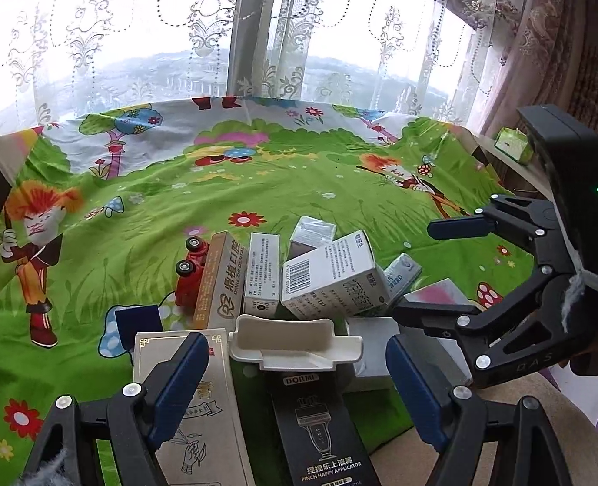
Question: What's the range from the camera to point (188,381)?
Answer: Approx. 86 mm

Question: What's the range from the camera to point (94,256)?
Answer: Approx. 216 mm

Question: What's the range from the camera to point (522,297)?
Answer: Approx. 99 mm

